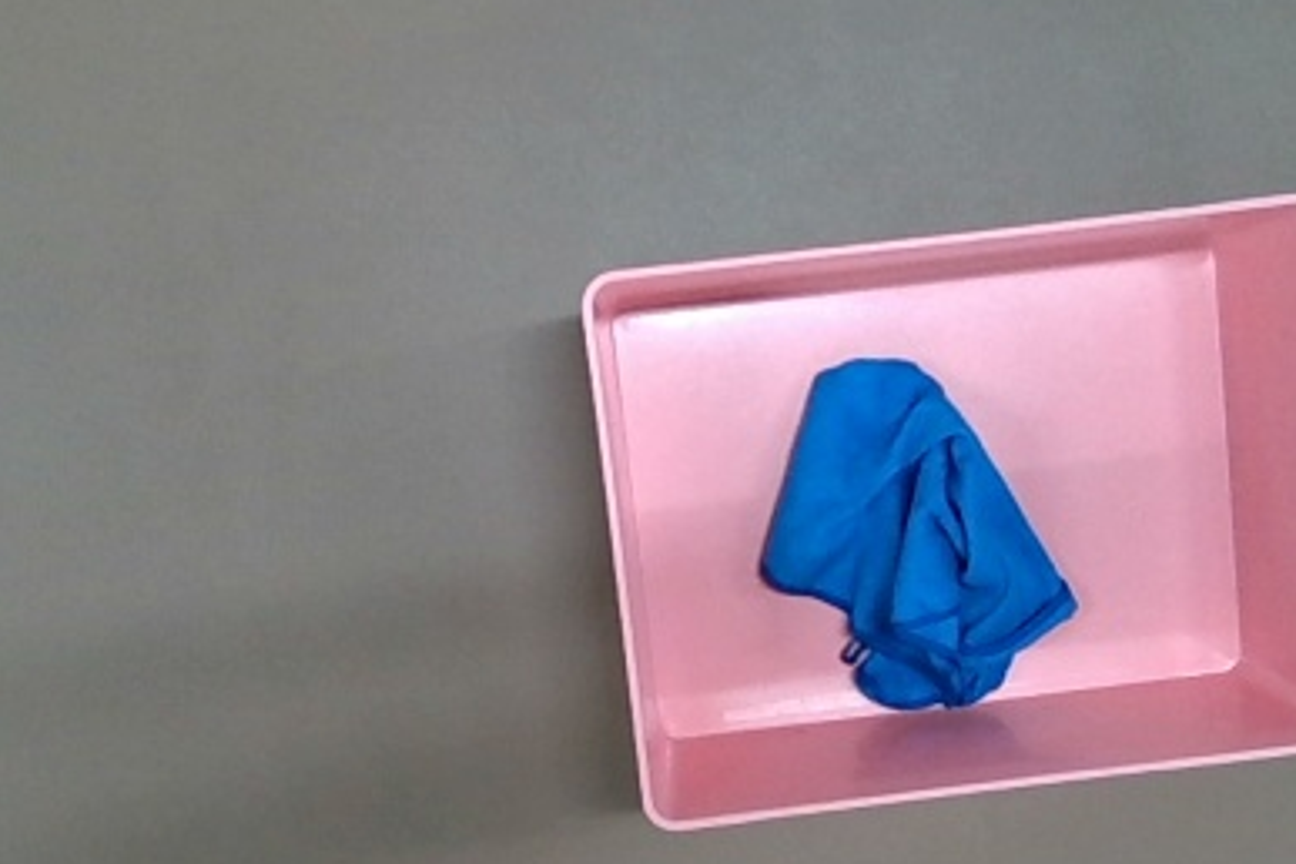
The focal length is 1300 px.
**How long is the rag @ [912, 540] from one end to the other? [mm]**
Estimated 159 millimetres.

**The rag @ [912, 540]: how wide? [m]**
Somewhere near 0.105 metres.

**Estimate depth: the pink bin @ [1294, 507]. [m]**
0.592 metres from the camera.

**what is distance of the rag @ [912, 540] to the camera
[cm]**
59.9 centimetres.

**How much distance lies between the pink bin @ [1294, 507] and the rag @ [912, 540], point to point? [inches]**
About 6.9 inches.

